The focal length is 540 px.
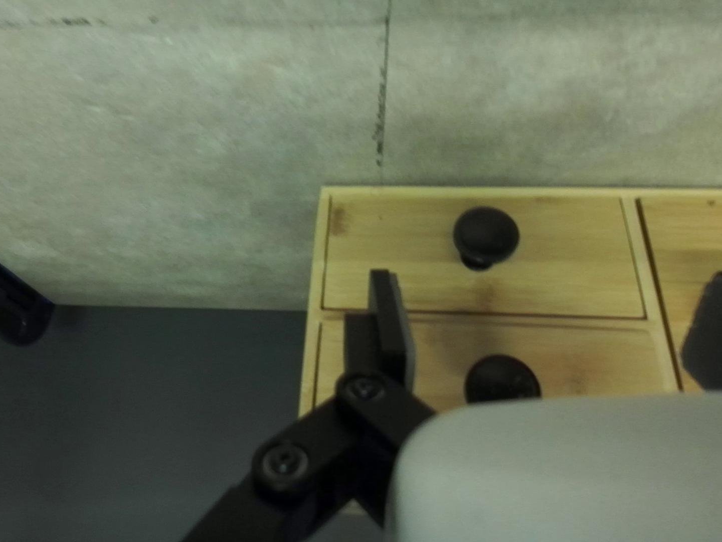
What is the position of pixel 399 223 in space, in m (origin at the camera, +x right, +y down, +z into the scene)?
(0.020, -0.025, 0.285)

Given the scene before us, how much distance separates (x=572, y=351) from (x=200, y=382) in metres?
0.34

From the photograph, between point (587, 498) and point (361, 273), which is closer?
point (587, 498)

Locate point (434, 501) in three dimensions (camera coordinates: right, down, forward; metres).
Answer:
(0.009, 0.029, 0.069)

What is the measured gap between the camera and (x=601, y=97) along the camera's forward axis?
246 mm

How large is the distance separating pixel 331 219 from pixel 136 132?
0.11 m

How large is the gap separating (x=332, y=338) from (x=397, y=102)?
0.375 ft

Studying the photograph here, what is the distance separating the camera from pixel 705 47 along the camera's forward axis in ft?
0.73

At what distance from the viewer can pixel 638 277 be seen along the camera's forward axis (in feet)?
0.89

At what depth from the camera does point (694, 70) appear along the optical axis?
23.2 cm

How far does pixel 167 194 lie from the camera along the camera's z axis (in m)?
0.32

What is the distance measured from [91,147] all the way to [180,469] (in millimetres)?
302

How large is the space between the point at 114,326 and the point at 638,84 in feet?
1.52

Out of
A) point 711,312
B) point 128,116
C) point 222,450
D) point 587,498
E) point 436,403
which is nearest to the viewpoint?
point 587,498

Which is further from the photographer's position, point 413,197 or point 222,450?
point 222,450

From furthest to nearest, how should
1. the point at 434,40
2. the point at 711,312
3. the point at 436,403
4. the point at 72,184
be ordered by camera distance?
the point at 72,184
the point at 436,403
the point at 434,40
the point at 711,312

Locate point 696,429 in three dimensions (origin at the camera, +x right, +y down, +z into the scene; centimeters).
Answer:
(4.7, 2.2, 7.9)

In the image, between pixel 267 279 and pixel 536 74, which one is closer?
pixel 536 74

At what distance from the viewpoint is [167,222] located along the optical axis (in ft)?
1.16

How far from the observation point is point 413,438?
80 millimetres

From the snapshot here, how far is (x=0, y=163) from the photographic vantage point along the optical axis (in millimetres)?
299

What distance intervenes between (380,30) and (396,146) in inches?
2.79

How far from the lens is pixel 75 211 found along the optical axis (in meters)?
0.34
